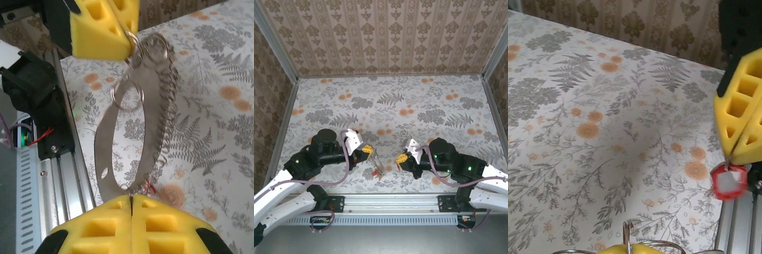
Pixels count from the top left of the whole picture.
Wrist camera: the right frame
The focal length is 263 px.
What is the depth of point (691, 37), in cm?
68.7
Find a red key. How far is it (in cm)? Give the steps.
Location: (728, 181)
Edges: (712, 181), (746, 181)
Size in pixels = 746 − 712 = 34 px
Actual size ≈ 2.0 cm
Distance = focal length × actual size ÷ size in pixels = 263 × 2.0 ÷ 34 = 15.5 cm
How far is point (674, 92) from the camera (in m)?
0.574
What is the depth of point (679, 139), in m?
0.485
